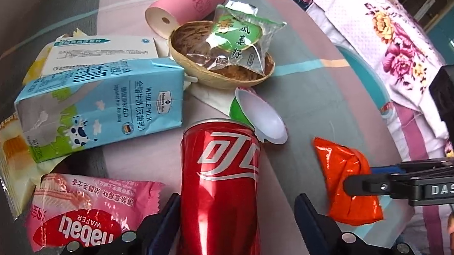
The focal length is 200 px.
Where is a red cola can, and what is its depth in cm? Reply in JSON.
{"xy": [220, 203], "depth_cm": 10.1}
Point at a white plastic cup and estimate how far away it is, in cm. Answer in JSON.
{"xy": [266, 120], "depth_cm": 17.2}
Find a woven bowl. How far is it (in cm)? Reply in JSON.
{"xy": [215, 77], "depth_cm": 14.8}
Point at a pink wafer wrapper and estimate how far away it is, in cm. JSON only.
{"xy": [88, 213], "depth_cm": 9.3}
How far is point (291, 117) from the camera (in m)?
0.206
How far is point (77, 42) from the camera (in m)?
0.122
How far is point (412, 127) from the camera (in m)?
0.432
